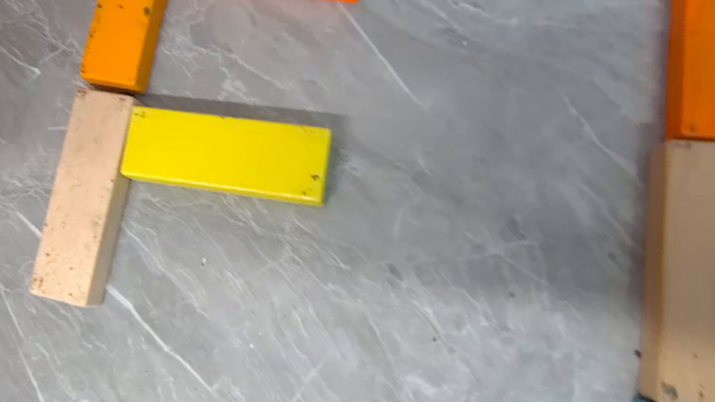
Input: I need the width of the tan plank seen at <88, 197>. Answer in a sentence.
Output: To grasp the tan plank seen at <88, 197>, the gripper must open about 33 mm.
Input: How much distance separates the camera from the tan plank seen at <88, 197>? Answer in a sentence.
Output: The distance from the camera to the tan plank seen at <88, 197> is 243 mm.
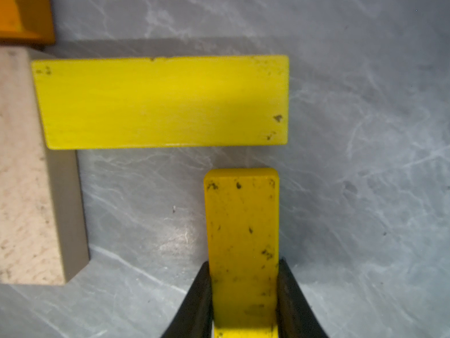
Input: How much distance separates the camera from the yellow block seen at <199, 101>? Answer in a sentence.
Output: The distance from the camera to the yellow block seen at <199, 101> is 73 mm.
